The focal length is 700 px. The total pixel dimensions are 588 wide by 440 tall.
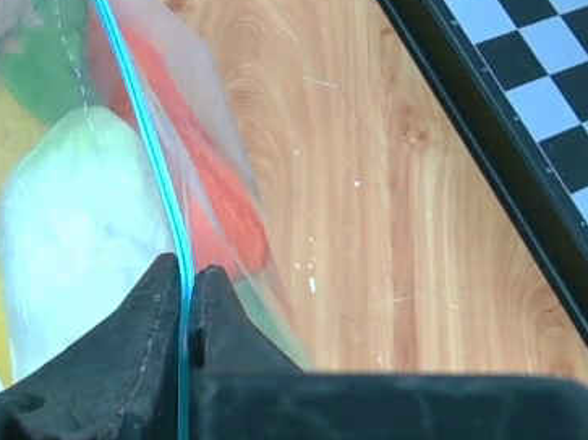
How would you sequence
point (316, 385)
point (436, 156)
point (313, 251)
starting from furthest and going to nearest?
1. point (436, 156)
2. point (313, 251)
3. point (316, 385)

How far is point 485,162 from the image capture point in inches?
17.55

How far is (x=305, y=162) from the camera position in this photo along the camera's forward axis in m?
0.42

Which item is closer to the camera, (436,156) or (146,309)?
(146,309)

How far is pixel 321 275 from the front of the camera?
1.300ft

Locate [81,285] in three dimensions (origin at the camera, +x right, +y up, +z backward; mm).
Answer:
(-54, -17, -172)

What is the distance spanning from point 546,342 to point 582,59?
7.01 inches

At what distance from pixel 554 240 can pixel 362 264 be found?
0.11 m

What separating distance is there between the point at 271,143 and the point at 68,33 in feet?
0.74

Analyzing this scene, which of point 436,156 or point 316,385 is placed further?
point 436,156

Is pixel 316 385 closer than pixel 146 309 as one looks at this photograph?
Yes

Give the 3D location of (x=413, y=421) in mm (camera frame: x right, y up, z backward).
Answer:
(6, -10, -34)

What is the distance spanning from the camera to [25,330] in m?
0.17

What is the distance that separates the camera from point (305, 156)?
1.378 ft

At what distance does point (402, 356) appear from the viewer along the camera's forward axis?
1.286 feet

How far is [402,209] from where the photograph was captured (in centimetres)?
42.4

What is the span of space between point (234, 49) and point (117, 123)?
26.2cm

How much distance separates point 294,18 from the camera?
1.487ft

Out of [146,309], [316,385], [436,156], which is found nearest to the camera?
[316,385]

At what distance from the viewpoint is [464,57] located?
1.408 feet

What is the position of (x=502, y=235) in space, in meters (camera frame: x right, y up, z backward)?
(0.125, -0.009, -0.437)

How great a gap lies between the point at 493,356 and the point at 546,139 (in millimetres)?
130

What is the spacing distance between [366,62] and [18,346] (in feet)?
1.09
